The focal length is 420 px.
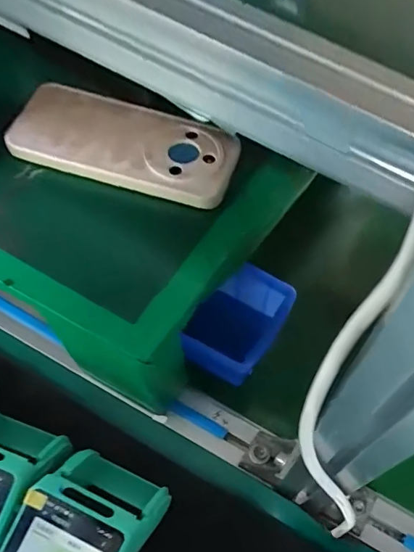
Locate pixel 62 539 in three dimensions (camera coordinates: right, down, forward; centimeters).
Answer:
(-9.3, 16.8, 24.3)

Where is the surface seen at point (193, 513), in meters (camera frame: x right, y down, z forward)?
(-0.012, 0.187, 0.295)

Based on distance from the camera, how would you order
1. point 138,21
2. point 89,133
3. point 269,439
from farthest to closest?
point 89,133 > point 269,439 > point 138,21

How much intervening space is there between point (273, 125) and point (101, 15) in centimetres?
11.7

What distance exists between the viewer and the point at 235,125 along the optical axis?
29.0cm

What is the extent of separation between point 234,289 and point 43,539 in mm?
261

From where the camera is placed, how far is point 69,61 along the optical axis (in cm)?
36.2

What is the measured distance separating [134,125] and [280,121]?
168 millimetres

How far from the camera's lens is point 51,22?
13.10 inches

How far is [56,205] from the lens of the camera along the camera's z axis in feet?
1.353

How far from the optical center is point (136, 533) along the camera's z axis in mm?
248

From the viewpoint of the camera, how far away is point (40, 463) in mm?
288

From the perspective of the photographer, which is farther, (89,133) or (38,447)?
(89,133)

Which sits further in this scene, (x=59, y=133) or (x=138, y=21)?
(x=59, y=133)

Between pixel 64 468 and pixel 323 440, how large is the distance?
192 mm

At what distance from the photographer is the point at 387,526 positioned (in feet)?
0.952

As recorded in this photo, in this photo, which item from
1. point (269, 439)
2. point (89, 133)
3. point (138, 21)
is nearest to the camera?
point (138, 21)

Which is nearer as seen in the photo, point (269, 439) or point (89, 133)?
point (269, 439)

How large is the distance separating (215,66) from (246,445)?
259 millimetres

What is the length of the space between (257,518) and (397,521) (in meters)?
0.124

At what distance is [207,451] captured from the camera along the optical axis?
0.339m

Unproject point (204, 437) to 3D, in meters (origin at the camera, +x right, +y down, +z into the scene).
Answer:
(-0.003, 0.143, 0.347)

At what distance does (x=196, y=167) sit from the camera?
1.210ft
